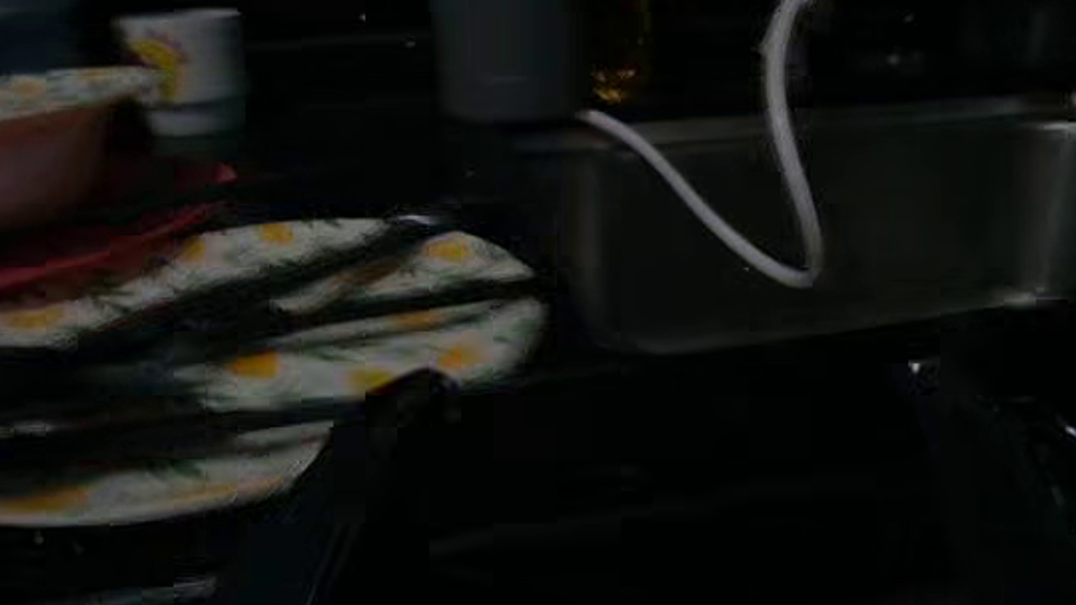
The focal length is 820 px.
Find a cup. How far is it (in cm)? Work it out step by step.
Location: (192, 46)
Endpoints: (177, 13), (191, 134)
Apparent span = √((191 - 177)² + (134 - 13)²) = 122 px
Real span ≈ 8.3 cm
Depth = focal length · real span / apparent span = 820 · 8.3 / 122 = 55.8 cm
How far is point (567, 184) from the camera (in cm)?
60.3
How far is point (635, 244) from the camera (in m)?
0.64
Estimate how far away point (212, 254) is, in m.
0.34
